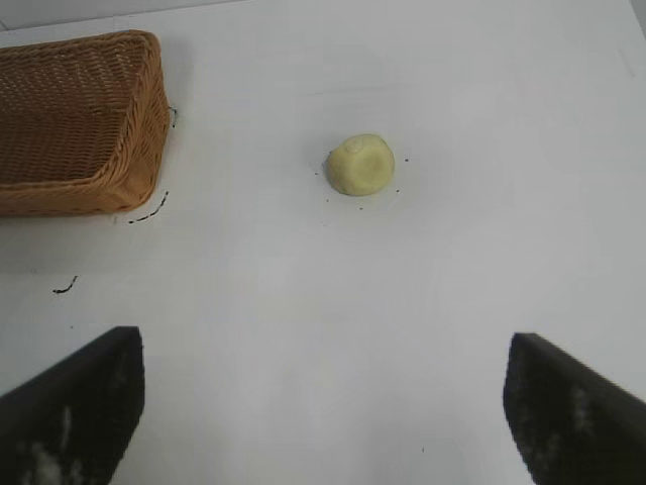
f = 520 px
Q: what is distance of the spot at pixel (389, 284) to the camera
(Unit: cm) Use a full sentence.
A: Looking through the camera, the spot at pixel (389, 284) is about 42.9 cm away.
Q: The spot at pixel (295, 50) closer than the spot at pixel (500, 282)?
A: No.
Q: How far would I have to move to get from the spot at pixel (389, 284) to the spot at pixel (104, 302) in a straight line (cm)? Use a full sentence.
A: Measured point to point, the spot at pixel (389, 284) and the spot at pixel (104, 302) are 25.3 cm apart.
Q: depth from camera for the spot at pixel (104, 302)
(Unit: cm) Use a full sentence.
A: The camera is separated from the spot at pixel (104, 302) by 46.4 cm.
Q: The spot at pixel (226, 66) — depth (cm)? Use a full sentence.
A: Seen from the camera, the spot at pixel (226, 66) lies at a depth of 59.1 cm.
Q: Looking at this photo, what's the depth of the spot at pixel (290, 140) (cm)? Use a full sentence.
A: The image puts the spot at pixel (290, 140) at a depth of 52.1 cm.
